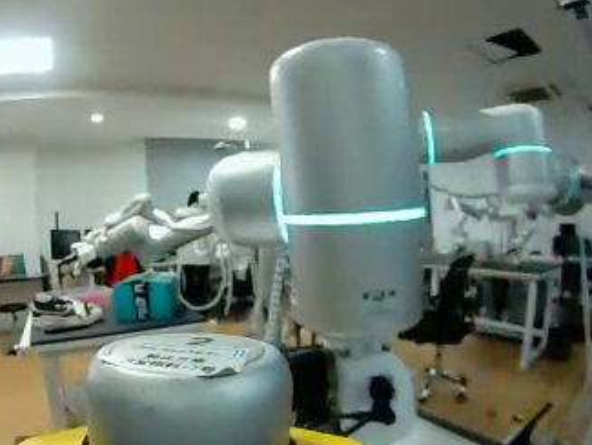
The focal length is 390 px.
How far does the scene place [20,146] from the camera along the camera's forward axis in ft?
12.814

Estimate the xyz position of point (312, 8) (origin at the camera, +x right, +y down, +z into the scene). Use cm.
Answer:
(20.5, -153.7, 249.3)

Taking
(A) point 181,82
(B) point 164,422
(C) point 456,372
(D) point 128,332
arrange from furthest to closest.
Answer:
(A) point 181,82
(C) point 456,372
(D) point 128,332
(B) point 164,422

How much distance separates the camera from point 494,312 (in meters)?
3.497

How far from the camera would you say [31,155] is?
13.120 ft

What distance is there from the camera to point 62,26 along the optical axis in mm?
2094

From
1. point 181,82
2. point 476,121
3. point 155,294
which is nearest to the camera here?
point 476,121

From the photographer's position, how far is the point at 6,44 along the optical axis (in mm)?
1985

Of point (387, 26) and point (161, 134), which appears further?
point (161, 134)

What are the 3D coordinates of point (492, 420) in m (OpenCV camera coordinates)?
(1.226, 1.060, 1.832)

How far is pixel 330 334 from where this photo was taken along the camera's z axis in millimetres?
239

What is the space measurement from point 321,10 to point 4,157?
4.049m

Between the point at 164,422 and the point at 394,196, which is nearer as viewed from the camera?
the point at 164,422

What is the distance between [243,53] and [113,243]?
235.8cm

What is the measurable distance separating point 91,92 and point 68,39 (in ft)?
3.268

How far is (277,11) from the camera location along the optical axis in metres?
2.513

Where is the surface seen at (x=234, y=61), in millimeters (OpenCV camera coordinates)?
(-488, -1472, 3268)

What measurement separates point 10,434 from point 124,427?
2.413m

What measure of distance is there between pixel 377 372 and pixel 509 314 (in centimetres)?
377.1

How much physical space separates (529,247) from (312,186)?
145.06 inches

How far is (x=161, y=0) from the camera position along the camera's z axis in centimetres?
214.6

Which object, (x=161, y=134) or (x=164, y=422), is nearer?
(x=164, y=422)

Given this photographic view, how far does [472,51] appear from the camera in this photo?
307.7 centimetres
